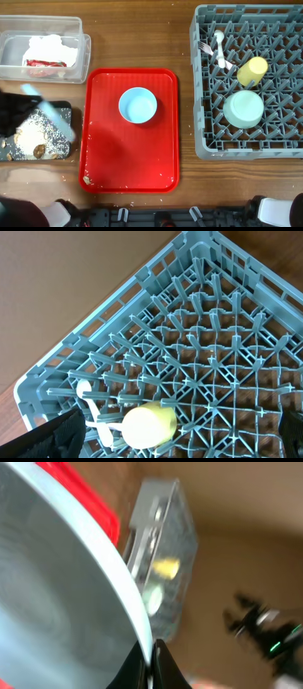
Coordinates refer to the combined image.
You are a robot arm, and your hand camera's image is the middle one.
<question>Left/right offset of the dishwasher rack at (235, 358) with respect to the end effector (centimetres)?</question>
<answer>9.7 cm right</answer>
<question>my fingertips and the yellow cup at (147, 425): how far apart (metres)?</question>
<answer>0.219 m</answer>
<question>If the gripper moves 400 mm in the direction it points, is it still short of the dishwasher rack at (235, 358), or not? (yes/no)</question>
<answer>no</answer>
